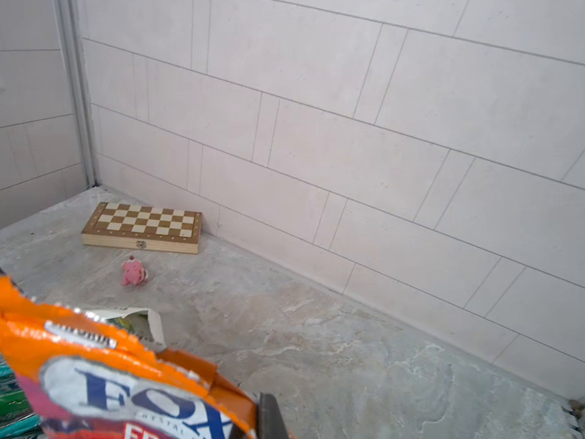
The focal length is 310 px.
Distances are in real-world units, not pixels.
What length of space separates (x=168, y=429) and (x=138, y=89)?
74.6 cm

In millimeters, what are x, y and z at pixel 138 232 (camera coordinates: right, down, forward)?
(-335, 28, 628)

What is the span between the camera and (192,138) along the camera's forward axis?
0.680m

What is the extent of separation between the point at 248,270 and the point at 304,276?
13.9cm

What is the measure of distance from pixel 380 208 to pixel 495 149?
0.186 m

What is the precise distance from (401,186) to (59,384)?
567 millimetres

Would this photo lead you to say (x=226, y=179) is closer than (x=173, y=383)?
No

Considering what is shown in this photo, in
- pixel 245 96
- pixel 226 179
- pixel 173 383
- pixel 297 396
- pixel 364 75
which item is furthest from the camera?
pixel 226 179

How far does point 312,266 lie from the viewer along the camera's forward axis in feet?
2.325

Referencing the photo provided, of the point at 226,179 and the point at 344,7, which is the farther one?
the point at 226,179

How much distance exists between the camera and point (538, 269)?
1.832 ft

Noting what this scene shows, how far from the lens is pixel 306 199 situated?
0.648 m

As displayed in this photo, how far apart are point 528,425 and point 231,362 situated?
500mm

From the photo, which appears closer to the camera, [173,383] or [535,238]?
[173,383]

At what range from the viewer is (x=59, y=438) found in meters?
0.096

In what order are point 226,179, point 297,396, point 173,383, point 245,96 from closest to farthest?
point 173,383
point 297,396
point 245,96
point 226,179

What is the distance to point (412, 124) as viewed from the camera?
1.747 feet

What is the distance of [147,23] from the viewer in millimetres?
607

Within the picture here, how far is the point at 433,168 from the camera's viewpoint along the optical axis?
0.548 meters

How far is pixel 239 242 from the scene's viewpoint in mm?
752

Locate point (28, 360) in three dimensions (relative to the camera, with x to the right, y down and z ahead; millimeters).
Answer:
(-81, 40, 84)

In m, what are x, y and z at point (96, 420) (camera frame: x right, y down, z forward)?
(-0.063, 0.060, 0.088)

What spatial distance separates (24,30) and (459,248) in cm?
93.1
